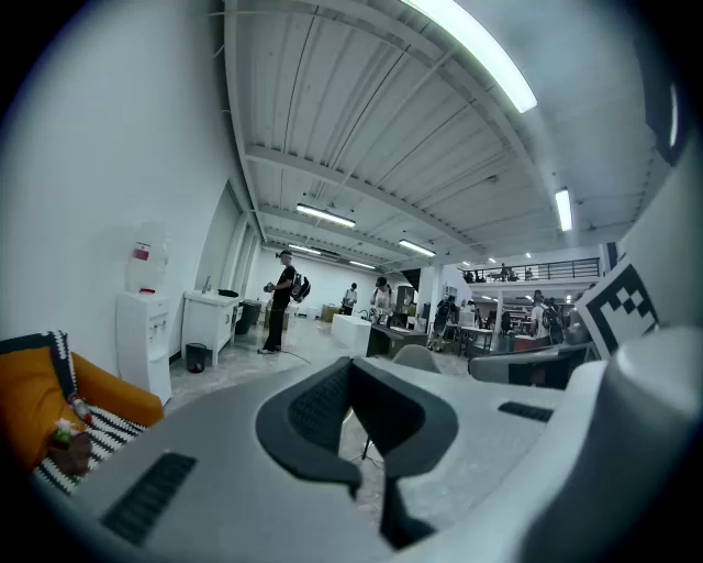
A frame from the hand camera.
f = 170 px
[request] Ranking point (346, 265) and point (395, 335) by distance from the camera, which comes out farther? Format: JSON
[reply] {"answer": "point (346, 265)"}
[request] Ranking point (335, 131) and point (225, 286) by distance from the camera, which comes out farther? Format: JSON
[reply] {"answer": "point (225, 286)"}
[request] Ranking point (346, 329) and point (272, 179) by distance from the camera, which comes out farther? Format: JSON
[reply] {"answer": "point (346, 329)"}
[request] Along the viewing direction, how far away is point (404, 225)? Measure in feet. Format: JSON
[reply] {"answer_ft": 12.1}
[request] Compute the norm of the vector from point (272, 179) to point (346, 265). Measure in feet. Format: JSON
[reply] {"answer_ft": 11.0}
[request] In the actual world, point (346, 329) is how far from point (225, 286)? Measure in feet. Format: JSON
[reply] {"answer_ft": 9.6}
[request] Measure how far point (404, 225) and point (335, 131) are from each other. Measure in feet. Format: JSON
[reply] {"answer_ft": 8.6}
